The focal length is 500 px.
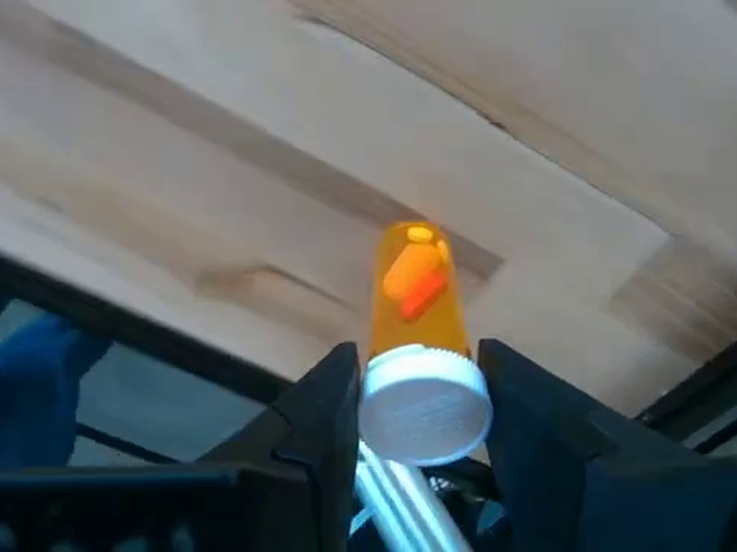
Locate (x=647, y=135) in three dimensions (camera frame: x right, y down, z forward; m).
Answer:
(0.080, -0.040, 0.140)

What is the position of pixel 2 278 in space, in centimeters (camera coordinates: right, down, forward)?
(-13.9, 0.1, 18.8)

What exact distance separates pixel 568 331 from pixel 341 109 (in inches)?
4.46

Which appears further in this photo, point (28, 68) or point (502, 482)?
point (28, 68)

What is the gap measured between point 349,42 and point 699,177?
0.359 ft

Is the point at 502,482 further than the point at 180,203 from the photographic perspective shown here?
No

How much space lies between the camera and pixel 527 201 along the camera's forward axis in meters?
0.15

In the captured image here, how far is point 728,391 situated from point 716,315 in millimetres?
29

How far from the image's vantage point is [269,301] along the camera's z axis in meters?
0.19

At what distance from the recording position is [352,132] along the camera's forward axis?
148 millimetres

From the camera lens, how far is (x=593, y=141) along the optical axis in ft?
0.47

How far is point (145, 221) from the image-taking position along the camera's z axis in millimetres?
172

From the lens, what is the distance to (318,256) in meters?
0.17

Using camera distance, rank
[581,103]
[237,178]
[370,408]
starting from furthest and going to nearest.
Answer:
[237,178], [581,103], [370,408]

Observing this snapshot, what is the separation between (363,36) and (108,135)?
0.281 feet

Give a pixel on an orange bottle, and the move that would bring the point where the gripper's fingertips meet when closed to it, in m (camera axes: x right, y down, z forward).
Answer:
(415, 299), offset (-0.002, -0.013, -0.001)

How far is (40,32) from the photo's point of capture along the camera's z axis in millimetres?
140

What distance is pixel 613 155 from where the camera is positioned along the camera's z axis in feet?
0.47
